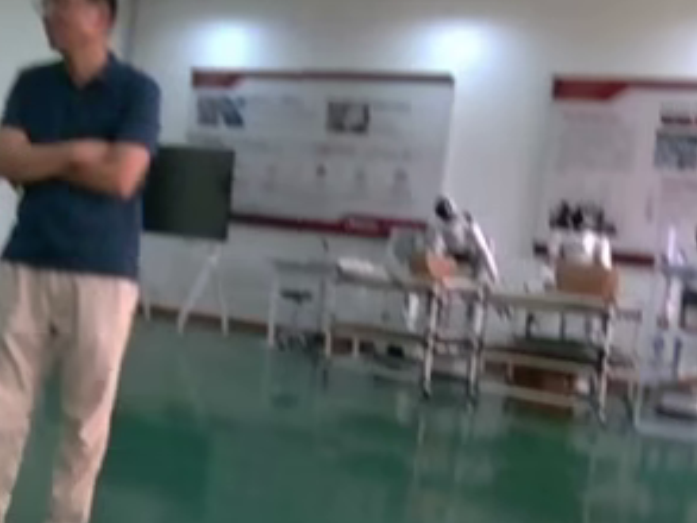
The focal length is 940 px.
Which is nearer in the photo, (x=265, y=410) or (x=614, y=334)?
(x=265, y=410)

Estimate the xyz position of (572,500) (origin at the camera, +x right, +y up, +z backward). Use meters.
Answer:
(0.760, -0.812, -3.050)

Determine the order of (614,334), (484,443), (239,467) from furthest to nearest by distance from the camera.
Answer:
1. (614,334)
2. (484,443)
3. (239,467)

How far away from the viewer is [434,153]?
5.73 m

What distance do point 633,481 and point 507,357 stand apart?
47.25 inches

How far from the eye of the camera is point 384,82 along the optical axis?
603.0 cm

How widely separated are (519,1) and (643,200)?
1.55 m

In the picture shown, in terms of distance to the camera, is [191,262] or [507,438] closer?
[507,438]

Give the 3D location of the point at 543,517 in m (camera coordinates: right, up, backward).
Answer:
(0.621, -0.814, -2.863)

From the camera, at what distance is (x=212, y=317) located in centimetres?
610.8

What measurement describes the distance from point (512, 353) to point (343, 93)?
2.43m

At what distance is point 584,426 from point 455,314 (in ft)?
3.44

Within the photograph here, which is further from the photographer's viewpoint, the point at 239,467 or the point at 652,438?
the point at 652,438

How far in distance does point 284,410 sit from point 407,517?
1.39 m

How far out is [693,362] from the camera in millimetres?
4189

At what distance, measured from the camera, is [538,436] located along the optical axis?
387.3cm

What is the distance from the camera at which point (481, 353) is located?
453.1cm

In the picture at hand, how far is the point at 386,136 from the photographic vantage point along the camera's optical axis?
19.449ft

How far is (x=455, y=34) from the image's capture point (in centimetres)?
592.6

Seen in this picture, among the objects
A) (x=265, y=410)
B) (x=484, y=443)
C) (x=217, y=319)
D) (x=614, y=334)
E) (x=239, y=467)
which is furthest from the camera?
(x=217, y=319)

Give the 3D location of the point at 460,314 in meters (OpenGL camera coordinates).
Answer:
(0.583, -0.280, -4.820)

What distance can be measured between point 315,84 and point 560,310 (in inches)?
107.46

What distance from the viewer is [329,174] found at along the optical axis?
6.02 metres
